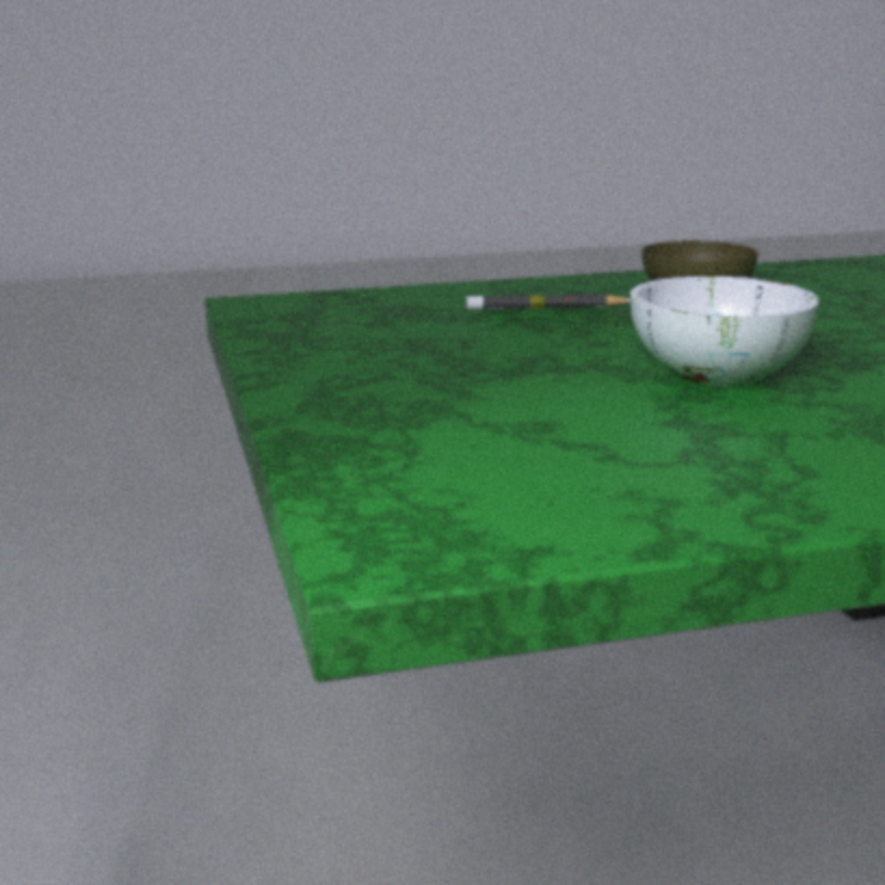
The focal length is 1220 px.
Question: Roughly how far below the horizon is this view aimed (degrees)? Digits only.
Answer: 20

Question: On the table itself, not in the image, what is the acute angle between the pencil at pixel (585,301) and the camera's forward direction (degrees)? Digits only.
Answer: 89

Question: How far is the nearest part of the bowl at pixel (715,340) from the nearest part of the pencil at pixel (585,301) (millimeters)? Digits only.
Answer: 122

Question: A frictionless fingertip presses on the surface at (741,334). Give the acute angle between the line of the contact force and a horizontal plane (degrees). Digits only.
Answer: 9

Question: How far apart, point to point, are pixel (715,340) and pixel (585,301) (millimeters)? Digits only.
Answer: 216

